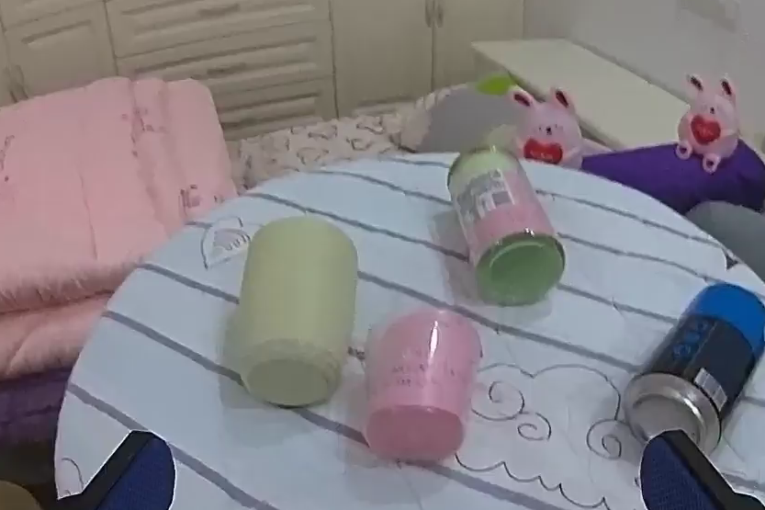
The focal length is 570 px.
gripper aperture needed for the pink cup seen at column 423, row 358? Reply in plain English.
Width-wise, the pink cup seen at column 423, row 358 comes in at 5.7 centimeters.
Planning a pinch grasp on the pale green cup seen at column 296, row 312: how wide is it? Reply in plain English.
The real width of the pale green cup seen at column 296, row 312 is roughly 7.1 centimeters.
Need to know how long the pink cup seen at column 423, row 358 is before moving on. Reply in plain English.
Lengthwise, the pink cup seen at column 423, row 358 comes in at around 8.6 centimeters.
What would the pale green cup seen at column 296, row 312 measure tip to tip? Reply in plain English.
Tip to tip, the pale green cup seen at column 296, row 312 measures about 12.3 centimeters.
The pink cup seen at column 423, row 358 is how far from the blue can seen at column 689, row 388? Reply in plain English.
The actual distance between the blue can seen at column 689, row 388 and the pink cup seen at column 423, row 358 is close to 14.6 centimeters.
